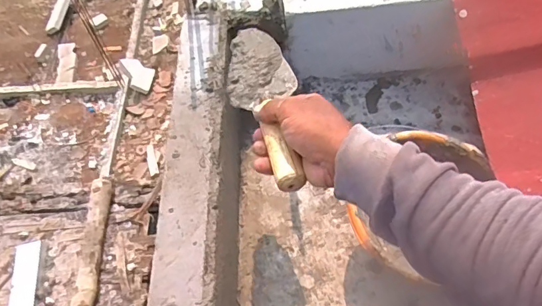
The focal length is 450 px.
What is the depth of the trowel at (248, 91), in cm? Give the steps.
Edge pixels: (265, 32), (278, 188)
Real size ≈ 19.9 cm
Size in pixels = √((278 − 265)² + (188 − 32)²) = 157 px
Distance from the camera = focal length × real size ÷ size in pixels = 450 × 19.9 ÷ 157 = 57.0 cm
